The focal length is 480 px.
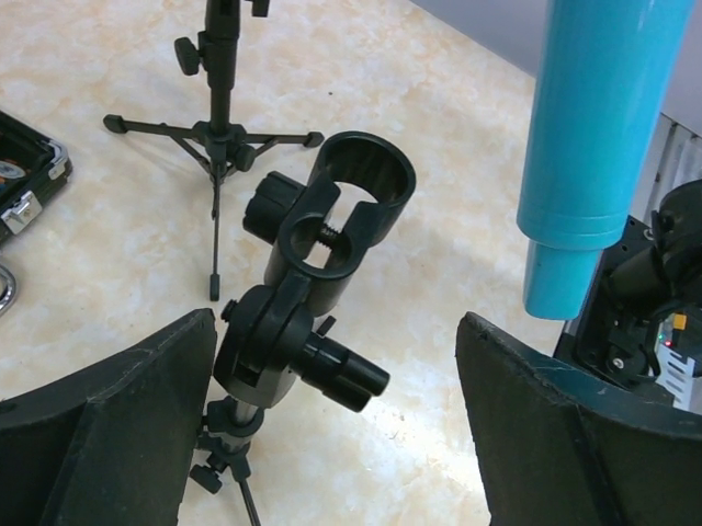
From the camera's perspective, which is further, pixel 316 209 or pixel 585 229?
pixel 585 229

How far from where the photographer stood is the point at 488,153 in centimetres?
53.1

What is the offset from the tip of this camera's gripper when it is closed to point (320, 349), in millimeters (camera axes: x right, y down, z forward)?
(0, -1, -49)

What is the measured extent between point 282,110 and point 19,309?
297 millimetres

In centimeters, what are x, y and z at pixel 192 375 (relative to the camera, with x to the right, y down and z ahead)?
(-4.3, 3.0, 12.5)

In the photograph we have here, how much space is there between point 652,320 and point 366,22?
45.6 centimetres

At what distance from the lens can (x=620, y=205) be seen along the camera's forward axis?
0.460 ft

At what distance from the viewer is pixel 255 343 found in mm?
98

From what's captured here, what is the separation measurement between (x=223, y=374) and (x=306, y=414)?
26.2 centimetres

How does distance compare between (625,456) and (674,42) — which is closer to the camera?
(625,456)

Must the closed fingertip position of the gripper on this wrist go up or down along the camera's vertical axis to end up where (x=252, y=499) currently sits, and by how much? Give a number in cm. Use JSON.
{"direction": "down", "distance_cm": 13.4}

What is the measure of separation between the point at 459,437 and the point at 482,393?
0.280 metres

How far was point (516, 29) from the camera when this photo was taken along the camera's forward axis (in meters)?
0.637

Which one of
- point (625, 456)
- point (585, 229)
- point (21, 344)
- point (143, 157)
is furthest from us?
point (143, 157)

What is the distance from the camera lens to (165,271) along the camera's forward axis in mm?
374

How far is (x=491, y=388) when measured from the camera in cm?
11.6

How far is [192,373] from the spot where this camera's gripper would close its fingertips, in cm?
4.5

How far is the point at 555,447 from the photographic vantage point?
8.3 cm

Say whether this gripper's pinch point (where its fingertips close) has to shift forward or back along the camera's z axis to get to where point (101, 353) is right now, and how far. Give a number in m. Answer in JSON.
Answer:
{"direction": "forward", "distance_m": 0.185}

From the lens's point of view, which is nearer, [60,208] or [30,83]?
[60,208]

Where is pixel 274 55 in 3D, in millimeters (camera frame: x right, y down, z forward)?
(-84, -228, 515)

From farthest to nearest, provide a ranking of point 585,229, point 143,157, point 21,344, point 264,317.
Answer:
1. point 143,157
2. point 21,344
3. point 585,229
4. point 264,317

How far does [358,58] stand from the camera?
21.53 inches

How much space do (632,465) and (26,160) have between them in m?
0.437

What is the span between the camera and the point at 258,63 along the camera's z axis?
1.650 feet

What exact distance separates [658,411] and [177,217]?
38.1 cm

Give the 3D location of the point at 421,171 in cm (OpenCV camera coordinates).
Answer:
(7.2, -9.5, 49.3)
